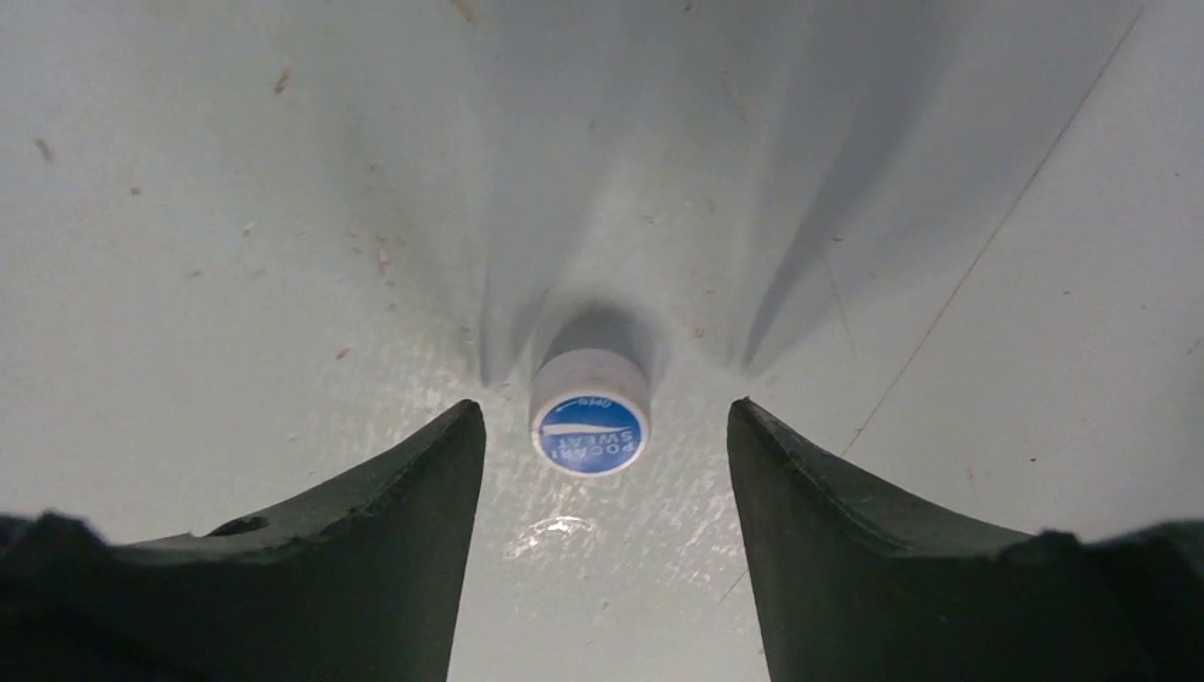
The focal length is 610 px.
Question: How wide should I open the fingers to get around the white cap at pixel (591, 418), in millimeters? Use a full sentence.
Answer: The white cap at pixel (591, 418) is roughly 27 millimeters across.

